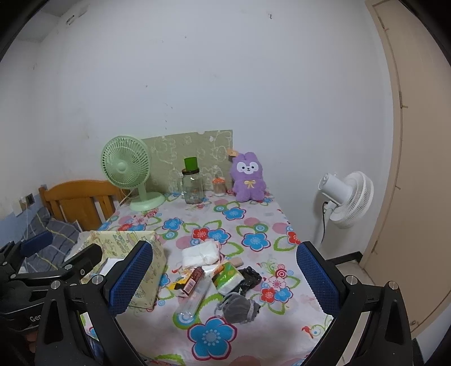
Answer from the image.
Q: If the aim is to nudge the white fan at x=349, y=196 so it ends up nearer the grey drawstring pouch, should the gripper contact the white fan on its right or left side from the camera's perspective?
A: right
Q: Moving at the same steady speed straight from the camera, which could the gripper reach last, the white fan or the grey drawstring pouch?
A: the white fan
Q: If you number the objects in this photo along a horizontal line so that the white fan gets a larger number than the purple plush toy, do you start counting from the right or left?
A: left
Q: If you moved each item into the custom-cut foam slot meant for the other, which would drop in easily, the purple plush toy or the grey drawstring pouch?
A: the grey drawstring pouch
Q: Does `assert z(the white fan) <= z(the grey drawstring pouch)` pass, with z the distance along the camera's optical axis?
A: no
